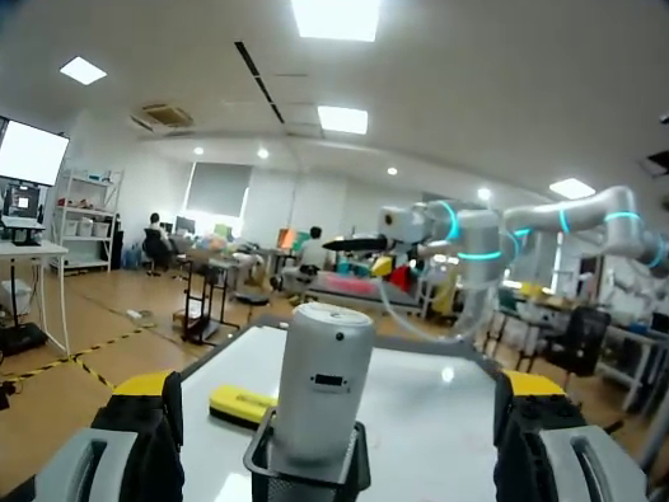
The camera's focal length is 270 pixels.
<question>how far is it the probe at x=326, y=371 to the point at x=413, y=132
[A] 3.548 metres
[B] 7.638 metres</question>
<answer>A</answer>
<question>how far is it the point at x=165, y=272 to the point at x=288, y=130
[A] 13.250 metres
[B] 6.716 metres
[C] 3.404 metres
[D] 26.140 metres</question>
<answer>C</answer>
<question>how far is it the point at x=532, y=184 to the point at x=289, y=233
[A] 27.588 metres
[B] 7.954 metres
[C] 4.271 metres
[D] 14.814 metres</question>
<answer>C</answer>
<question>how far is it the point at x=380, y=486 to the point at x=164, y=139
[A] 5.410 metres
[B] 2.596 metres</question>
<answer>A</answer>
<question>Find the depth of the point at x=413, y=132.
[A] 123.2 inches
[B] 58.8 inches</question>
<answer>A</answer>
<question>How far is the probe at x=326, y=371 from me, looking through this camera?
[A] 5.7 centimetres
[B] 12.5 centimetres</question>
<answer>B</answer>
